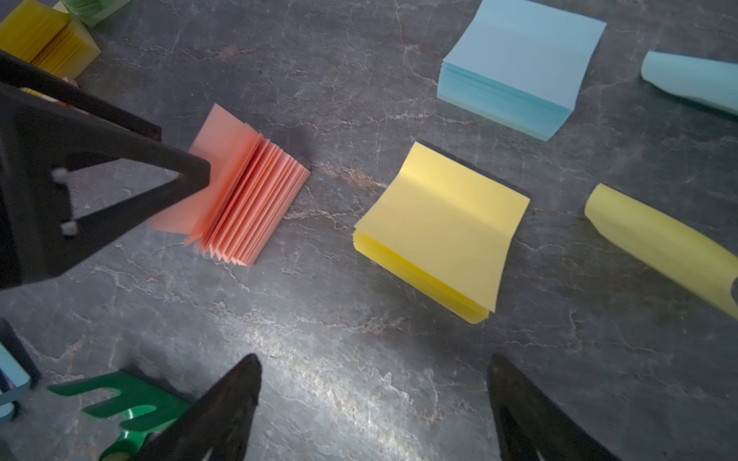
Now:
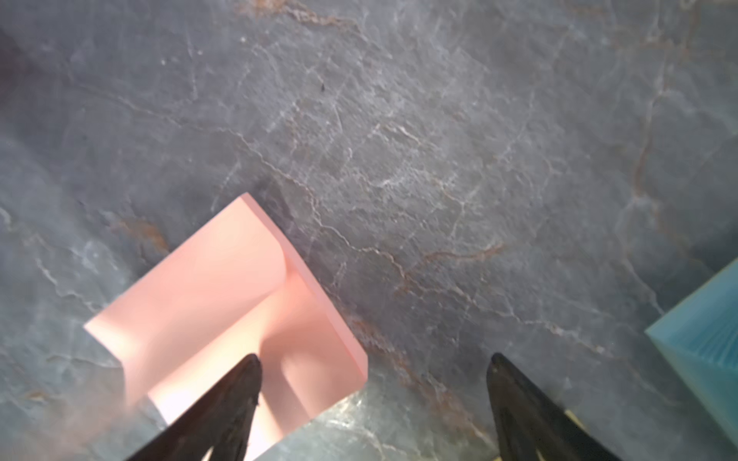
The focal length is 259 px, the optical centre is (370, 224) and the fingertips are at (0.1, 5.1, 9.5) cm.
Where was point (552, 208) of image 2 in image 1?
[372, 69]
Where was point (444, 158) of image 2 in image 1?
[318, 72]
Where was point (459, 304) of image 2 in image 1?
[346, 127]
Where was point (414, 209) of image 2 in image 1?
[312, 98]
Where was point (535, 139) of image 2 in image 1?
[354, 47]
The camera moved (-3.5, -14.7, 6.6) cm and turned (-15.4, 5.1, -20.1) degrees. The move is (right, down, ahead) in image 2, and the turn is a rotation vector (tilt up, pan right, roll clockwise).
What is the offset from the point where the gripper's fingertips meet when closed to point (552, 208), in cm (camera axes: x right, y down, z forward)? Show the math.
In image 1: (372, 69)
Lens distortion: small, but non-square pixels can throw off triangulation
Estimated depth ≈ 9.5 cm
Right of the camera = (x - centre x) × depth / focal length = (552 - 370) × 9.5 / 259 = 6.7 cm
Down from the camera = (y - centre y) × depth / focal length = (208 - 224) × 9.5 / 259 = -0.6 cm
From the fingertips = (right, down, depth) - fingertips = (6.7, -0.6, 9.5) - (0.1, 5.1, 9.5) = (6.6, -5.7, 0.0) cm
Between the fingers? no
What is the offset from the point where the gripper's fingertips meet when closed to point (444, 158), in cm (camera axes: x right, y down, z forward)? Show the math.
In image 1: (318, 72)
Lens distortion: small, but non-square pixels can throw off triangulation
Estimated depth ≈ 9.7 cm
Right of the camera ≈ 2.7 cm
Down from the camera ≈ -2.3 cm
From the fingertips = (right, down, depth) - fingertips = (2.7, -2.3, 9.7) - (0.1, 5.1, 9.5) = (2.6, -7.4, 0.2) cm
Between the fingers? no
